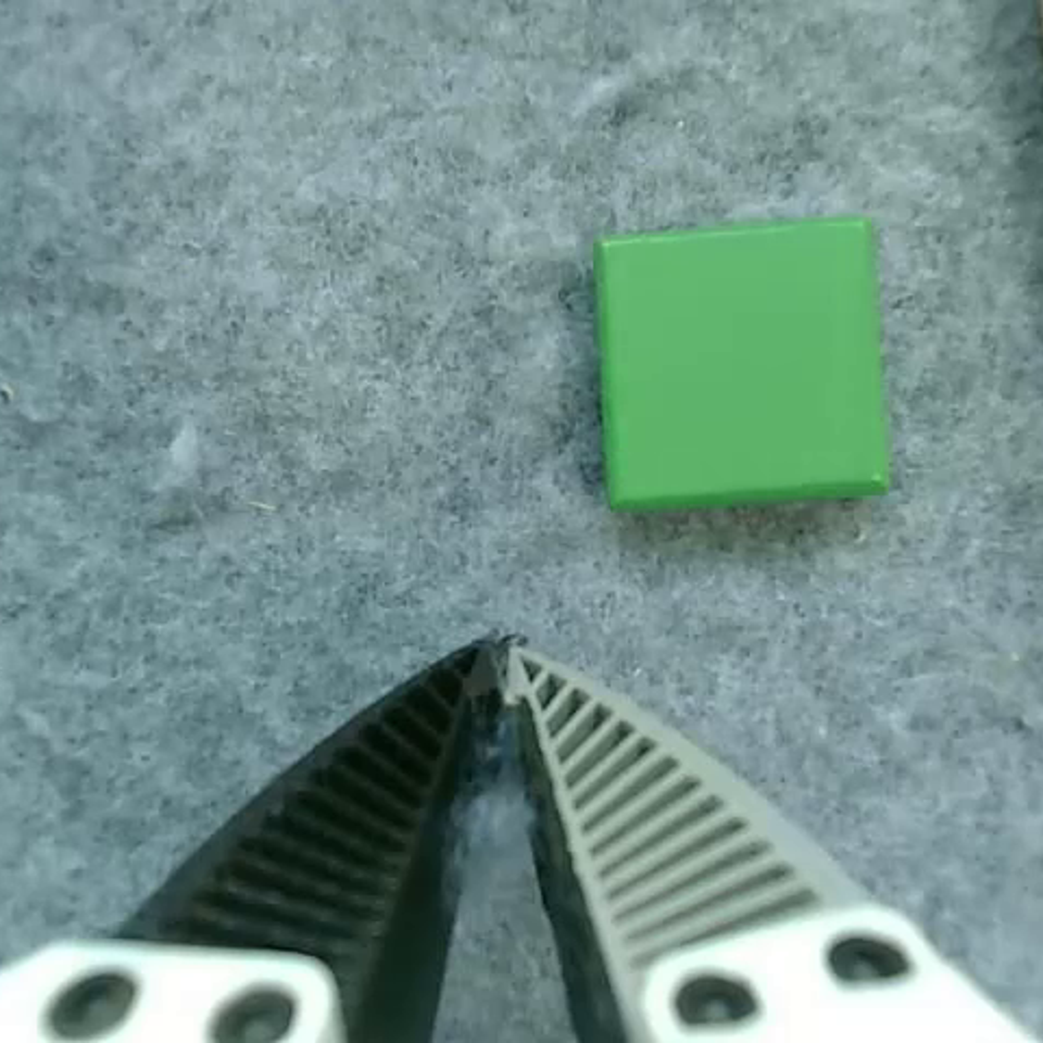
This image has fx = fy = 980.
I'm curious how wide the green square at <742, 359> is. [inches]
1.3
